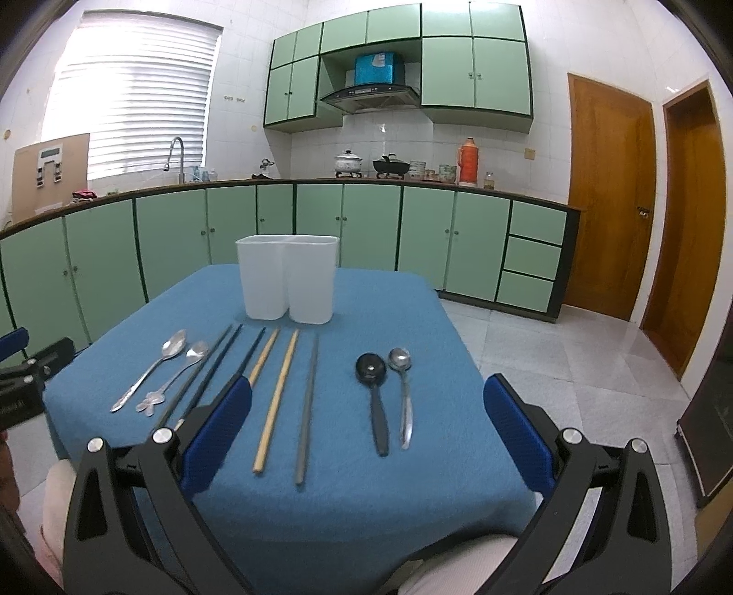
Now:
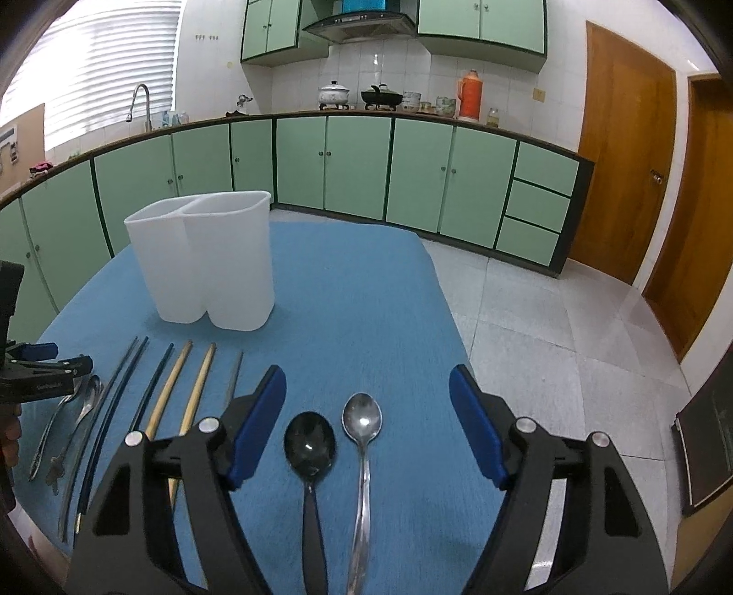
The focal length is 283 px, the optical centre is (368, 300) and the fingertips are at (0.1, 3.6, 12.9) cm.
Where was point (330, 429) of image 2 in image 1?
[382, 361]
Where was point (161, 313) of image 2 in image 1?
[249, 311]
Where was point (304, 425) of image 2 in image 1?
[367, 358]
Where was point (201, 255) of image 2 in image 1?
[295, 271]
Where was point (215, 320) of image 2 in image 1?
[294, 316]
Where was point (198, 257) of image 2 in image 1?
[292, 273]
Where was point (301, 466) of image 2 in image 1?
[366, 379]
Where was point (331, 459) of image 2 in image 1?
[385, 375]
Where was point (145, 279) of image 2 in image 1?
[243, 284]
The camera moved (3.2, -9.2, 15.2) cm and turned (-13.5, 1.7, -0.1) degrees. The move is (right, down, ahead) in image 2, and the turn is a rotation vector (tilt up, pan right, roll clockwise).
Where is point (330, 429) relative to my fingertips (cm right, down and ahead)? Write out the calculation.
In image 1: (382, 361)
Lens distortion: small
Corrected for the turn = (382, 361) rotated by (13.5, -1.7, 0.1) degrees = (373, 293)
Disparity in y = 293 - 429 = -136 px
Pixels from centre = 293 - 300 = -7 px
Depth = (focal length * move down - pixels from centre * move ahead) / disparity = (283 * (-9.2) - (-7) * 15.2) / (-136) = (-2603.6 - (-106.4)) / (-136) = -2497.2 / (-136) = 18.4 cm
Right of the camera ≈ -2.7 cm
Down from the camera ≈ 9.1 cm
Offset = (right, down, depth) - fingertips = (-2.7, 9.1, 18.4) - (0.1, 3.6, 12.9) = (-2.8, 5.5, 5.5) cm
Would closing now pinch that exact spot? no
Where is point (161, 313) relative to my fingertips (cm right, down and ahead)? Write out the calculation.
In image 1: (249, 311)
Lens distortion: too large to triangulate
Depth ≈ 25.0 cm
Right of the camera ≈ -22.8 cm
Down from the camera ≈ 1.4 cm
Offset = (right, down, depth) - fingertips = (-22.8, 1.4, 25.0) - (0.1, 3.6, 12.9) = (-22.9, -2.2, 12.1) cm
Would closing now pinch that exact spot? no
